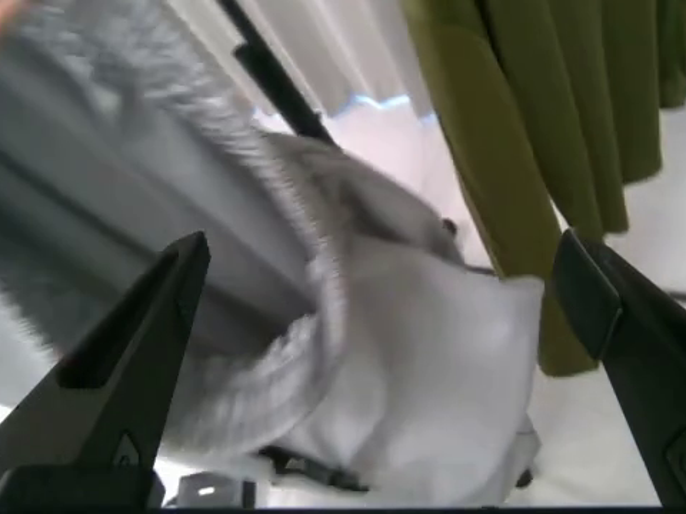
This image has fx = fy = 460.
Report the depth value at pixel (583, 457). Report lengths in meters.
It's about 0.849 meters away.
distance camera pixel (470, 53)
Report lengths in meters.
That's 0.286 meters.
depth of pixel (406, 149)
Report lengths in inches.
The depth is 58.8 inches.
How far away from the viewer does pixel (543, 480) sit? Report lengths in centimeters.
I'd say 85.8 centimeters.
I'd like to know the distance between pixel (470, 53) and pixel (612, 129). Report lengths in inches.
Roughly 9.9 inches in a straight line.
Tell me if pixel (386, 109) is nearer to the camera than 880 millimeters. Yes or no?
No
